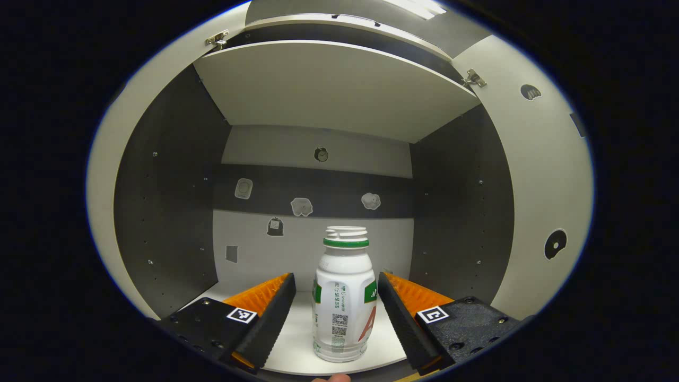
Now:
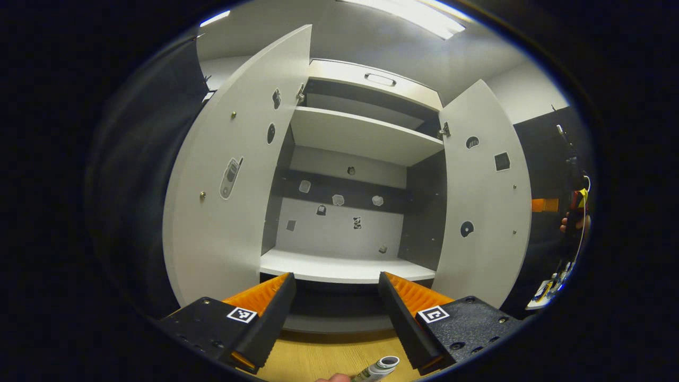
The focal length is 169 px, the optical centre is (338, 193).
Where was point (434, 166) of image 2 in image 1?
[464, 136]
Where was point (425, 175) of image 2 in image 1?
[450, 152]
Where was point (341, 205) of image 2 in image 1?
[309, 216]
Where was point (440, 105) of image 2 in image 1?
[447, 55]
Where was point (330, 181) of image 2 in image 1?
[286, 176]
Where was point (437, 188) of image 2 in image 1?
[480, 173]
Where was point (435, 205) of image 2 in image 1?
[480, 204]
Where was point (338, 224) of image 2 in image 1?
[307, 247]
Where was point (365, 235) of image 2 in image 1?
hidden
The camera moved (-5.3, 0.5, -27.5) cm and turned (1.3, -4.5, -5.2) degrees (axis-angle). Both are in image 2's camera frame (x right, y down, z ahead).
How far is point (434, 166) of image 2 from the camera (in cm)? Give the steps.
In image 1: (464, 136)
Lens distortion: too large to triangulate
Depth by eye ≈ 49.8 cm
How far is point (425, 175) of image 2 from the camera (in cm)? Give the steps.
In image 1: (450, 152)
Lens distortion: too large to triangulate
Depth by eye ≈ 54.9 cm
